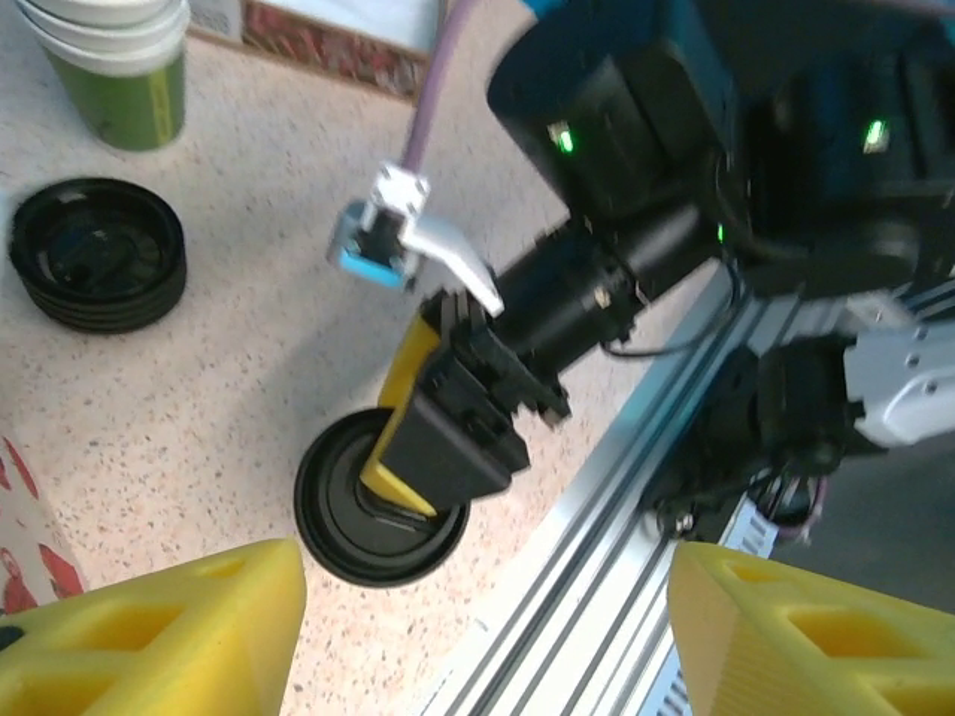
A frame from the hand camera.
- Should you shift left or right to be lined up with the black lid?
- Left
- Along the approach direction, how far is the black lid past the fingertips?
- 5.4 in
